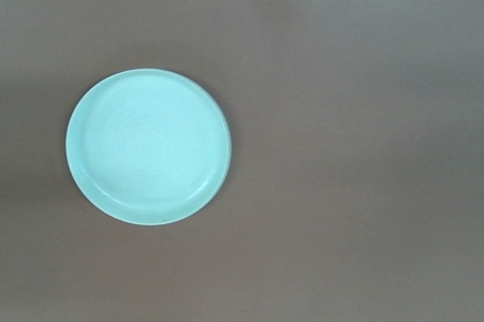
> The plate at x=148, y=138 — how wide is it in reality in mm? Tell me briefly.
The plate at x=148, y=138 has a width of 189 millimeters.
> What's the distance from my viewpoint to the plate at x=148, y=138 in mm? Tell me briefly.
The distance from the camera to the plate at x=148, y=138 is 484 millimeters.
